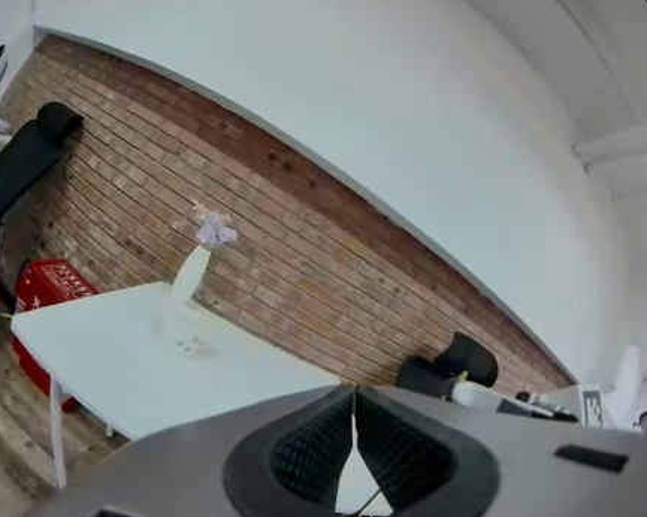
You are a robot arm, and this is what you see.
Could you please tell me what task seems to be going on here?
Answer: No clear task can be made out, as the gripper doesn't appear to be holding anything.
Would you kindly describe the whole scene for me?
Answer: This is a tilted, wide-angle view of a room with a brick wall below a plain pale wall or ceiling area. A table with a flower in a vase on it stands near the wall, with dark chairs and a boxy item on the floor nearby. Two dark, textured gripper fingers can be seen at the bottom of the view.
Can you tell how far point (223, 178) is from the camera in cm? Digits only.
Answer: 84.6
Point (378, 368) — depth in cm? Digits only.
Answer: 92.8
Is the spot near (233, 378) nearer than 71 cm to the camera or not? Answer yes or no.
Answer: yes
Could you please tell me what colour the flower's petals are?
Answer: The petals are a pale purple.
